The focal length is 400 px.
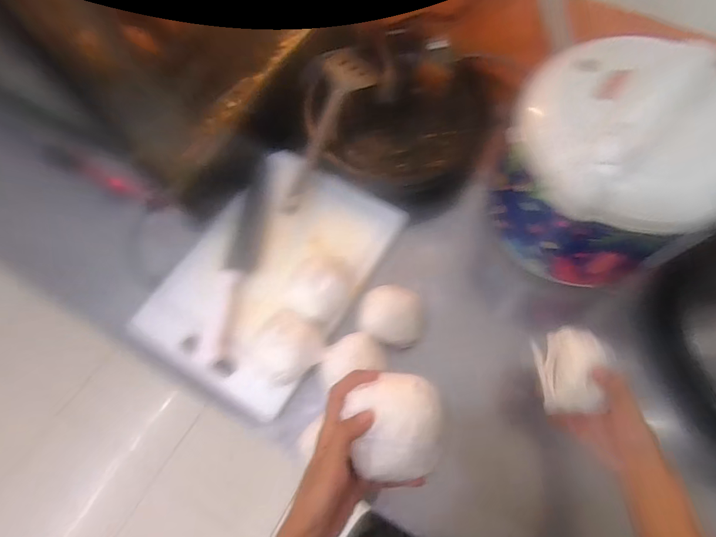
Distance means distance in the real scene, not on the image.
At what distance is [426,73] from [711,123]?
37.9 centimetres

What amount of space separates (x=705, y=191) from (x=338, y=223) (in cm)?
43.1

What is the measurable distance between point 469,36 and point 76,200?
40.37 inches

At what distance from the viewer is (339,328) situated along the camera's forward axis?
1.806 feet

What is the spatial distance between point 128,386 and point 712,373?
1565 mm

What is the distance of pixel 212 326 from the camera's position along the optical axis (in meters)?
0.544

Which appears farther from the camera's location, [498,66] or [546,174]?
[498,66]

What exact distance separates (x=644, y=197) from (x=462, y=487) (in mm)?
403

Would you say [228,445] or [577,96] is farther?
[228,445]

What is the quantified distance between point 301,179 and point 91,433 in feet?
4.333

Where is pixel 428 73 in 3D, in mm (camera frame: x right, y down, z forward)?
(111, -302, 620)

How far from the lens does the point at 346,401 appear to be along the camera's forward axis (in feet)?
1.200

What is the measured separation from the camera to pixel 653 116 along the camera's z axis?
1.235ft

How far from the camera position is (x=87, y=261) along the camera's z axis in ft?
3.499

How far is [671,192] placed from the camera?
0.372m

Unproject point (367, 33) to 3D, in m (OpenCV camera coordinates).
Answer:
(0.015, -0.354, 0.607)

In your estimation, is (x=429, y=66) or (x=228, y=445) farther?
(x=228, y=445)

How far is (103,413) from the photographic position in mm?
1400

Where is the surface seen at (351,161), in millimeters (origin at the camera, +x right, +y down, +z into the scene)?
(-9, -162, 615)

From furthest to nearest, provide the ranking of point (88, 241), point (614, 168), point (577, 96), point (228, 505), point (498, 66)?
point (228, 505) > point (88, 241) > point (498, 66) > point (577, 96) > point (614, 168)

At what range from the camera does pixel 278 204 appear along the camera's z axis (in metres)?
0.595

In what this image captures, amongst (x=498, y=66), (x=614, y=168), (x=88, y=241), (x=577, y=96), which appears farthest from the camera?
(x=88, y=241)

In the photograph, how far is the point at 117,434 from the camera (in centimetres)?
140.5
